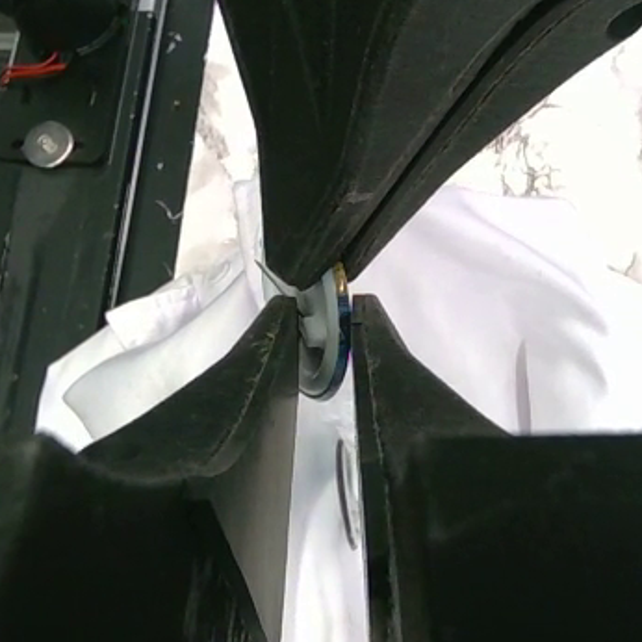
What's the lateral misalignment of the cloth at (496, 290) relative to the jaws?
6.4 cm right
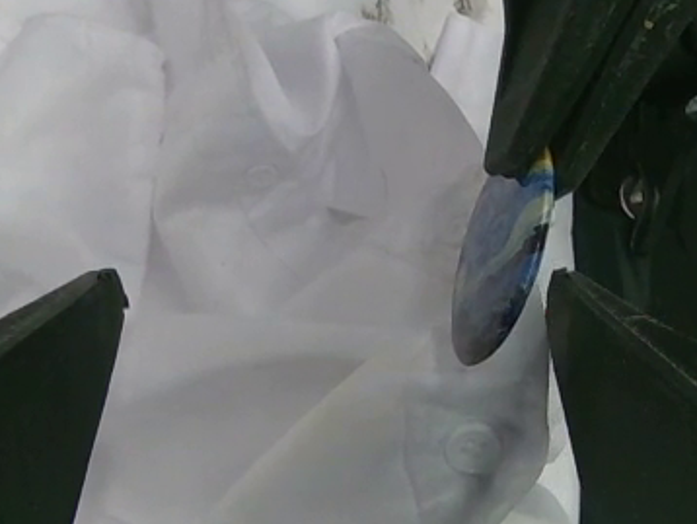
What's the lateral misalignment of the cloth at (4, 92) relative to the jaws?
14.0 cm left
